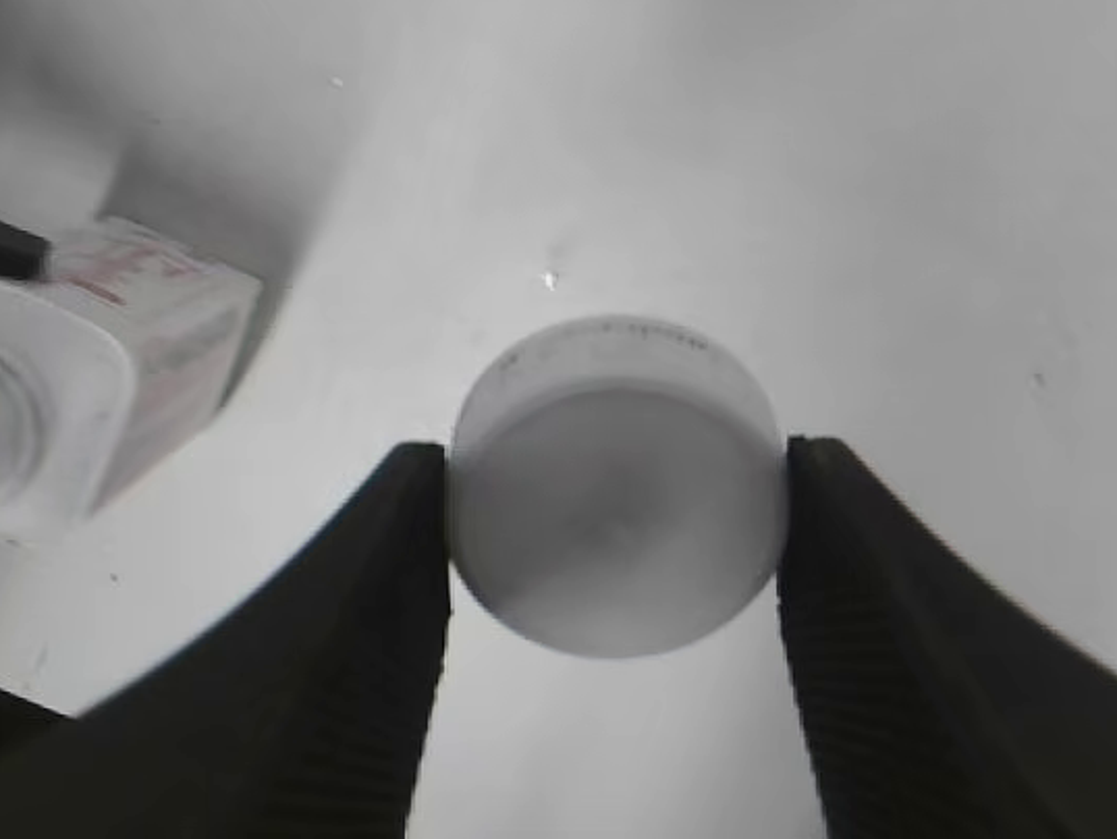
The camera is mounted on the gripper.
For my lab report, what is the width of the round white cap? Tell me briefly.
In reality, the round white cap is 3.7 cm wide.
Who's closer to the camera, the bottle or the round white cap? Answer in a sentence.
Checking the bottle against the round white cap, the one with less depth is the round white cap.
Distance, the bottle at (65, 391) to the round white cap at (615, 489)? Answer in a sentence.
A string stretched from the bottle to the round white cap would measure 15.9 cm.
